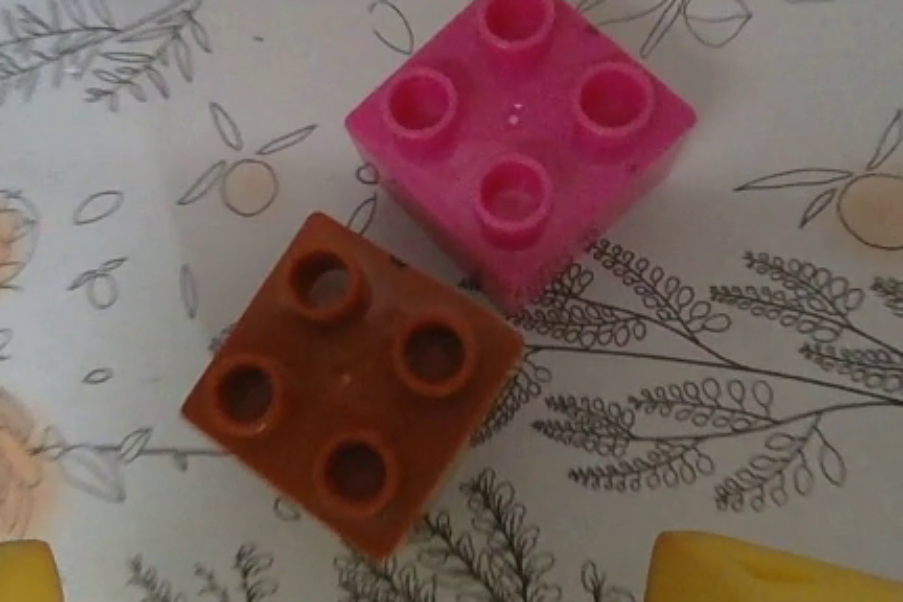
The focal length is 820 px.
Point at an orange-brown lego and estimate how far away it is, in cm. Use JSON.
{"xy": [356, 381], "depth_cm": 9.8}
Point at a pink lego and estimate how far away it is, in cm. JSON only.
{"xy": [523, 128], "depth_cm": 10.2}
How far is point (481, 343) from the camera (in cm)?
9.5
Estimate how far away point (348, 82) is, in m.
0.129
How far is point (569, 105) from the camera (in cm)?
10.0
